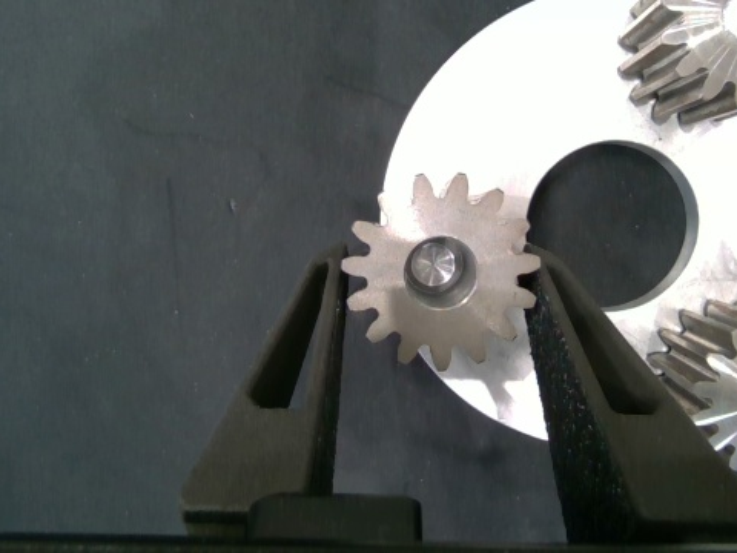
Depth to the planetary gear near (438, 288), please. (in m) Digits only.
0.113
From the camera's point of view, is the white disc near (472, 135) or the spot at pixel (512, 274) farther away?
white disc near (472, 135)
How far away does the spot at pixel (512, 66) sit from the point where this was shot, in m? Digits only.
0.146
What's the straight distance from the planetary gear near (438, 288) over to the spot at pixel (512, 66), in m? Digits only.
0.078
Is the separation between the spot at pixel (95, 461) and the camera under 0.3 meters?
yes
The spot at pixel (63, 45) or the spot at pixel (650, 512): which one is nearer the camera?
spot at pixel (650, 512)
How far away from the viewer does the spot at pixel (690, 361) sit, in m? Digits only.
0.135
